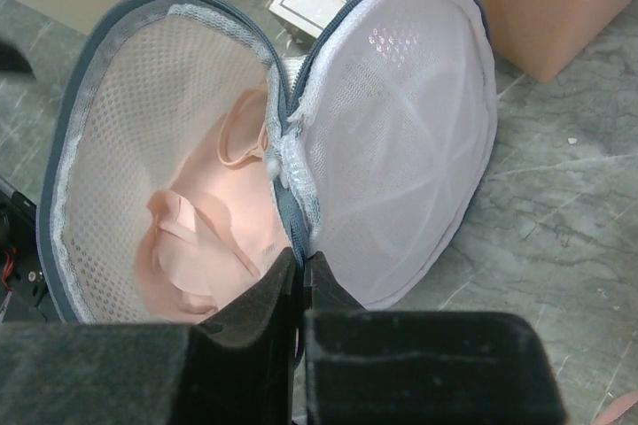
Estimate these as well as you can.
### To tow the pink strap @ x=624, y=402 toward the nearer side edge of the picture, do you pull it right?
yes

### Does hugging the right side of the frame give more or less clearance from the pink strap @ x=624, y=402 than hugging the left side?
less

